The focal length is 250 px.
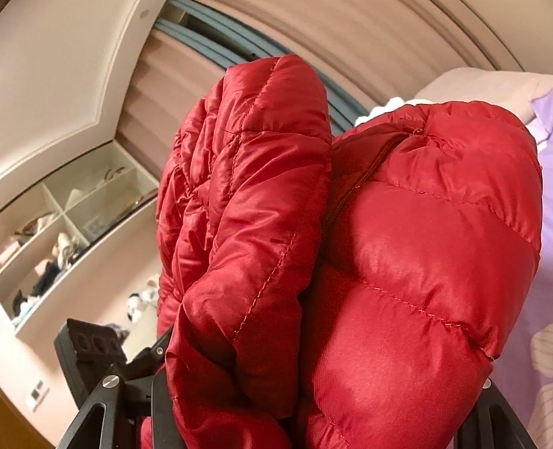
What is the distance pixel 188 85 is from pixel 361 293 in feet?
5.994

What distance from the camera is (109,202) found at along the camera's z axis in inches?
66.87

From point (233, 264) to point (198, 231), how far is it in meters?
0.051

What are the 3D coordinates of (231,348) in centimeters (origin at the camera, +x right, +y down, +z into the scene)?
(-1.3, 3.4, 6.4)

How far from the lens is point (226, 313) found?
0.214 ft

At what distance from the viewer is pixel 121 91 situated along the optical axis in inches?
62.12

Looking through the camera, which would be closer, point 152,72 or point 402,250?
point 402,250

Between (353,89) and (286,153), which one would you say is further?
(353,89)

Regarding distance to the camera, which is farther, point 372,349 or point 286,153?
point 286,153

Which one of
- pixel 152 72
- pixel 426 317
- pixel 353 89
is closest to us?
pixel 426 317

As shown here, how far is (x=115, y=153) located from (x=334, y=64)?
1898mm

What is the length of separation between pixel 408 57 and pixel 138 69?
73.72 inches

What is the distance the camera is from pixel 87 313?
49.59 inches

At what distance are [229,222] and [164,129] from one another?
6.568 ft

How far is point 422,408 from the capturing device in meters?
0.040

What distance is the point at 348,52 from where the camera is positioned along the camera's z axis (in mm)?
1016

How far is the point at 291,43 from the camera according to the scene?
108.1 centimetres

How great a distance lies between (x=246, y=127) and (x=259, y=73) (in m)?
0.037

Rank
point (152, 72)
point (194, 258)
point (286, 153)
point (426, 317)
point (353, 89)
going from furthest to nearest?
point (152, 72)
point (353, 89)
point (194, 258)
point (286, 153)
point (426, 317)

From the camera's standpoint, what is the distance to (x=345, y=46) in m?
1.003

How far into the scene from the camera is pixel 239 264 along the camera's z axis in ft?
0.236

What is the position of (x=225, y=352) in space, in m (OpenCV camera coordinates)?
(-0.015, 0.036, 0.064)

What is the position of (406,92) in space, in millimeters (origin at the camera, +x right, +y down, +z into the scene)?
(612, -668, 1010)
